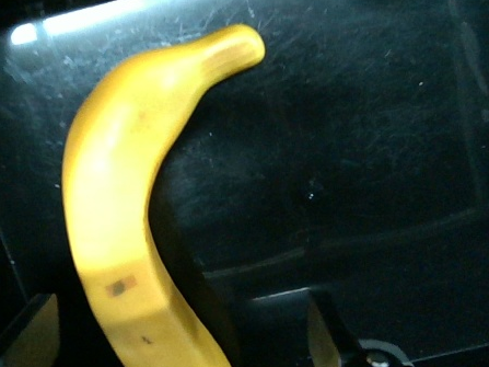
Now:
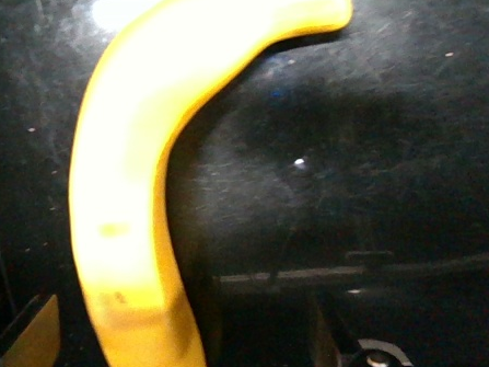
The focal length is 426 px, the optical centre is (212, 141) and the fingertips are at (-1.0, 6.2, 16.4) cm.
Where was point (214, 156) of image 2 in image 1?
[192, 171]
